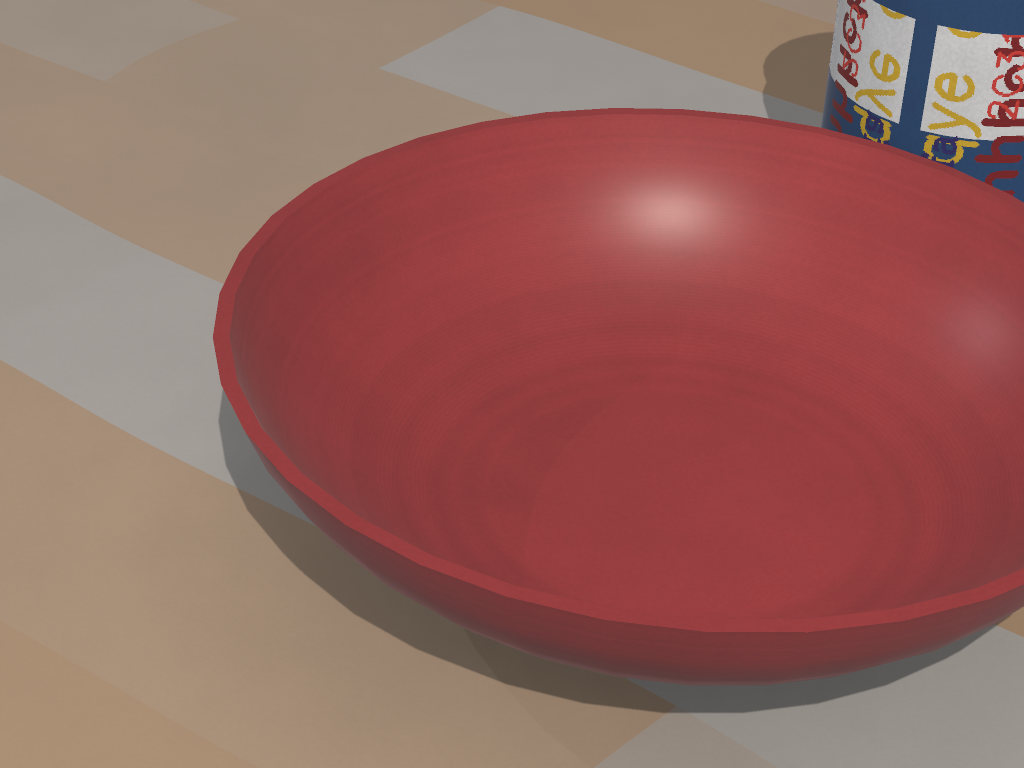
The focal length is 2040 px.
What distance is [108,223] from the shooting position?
0.49m

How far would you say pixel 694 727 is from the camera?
355mm

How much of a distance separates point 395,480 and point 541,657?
0.07 metres

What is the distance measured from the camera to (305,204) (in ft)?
1.36

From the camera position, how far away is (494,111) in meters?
0.55

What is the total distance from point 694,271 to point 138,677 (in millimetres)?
160

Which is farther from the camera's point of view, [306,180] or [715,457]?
[306,180]

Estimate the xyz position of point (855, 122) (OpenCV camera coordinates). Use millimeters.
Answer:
(78, -59, 463)

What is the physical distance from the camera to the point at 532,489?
1.325 feet

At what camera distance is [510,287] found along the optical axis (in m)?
0.44

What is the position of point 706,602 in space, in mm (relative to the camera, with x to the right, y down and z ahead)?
(36, 40, 377)

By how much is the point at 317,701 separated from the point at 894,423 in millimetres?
139

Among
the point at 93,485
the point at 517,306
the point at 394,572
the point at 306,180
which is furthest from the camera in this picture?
the point at 306,180

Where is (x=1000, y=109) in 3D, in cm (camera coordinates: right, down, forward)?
(10.6, -6.0, 44.4)

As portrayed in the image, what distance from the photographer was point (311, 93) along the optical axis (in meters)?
0.56

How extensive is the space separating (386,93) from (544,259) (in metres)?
0.13

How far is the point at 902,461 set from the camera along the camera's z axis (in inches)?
16.32

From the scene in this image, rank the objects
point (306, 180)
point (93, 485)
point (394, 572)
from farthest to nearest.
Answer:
point (306, 180), point (93, 485), point (394, 572)

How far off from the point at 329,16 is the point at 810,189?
7.91 inches

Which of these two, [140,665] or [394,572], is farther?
[140,665]

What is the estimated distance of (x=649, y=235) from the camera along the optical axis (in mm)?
454

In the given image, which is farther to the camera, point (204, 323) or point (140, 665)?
point (204, 323)

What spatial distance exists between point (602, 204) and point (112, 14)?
20.6 centimetres
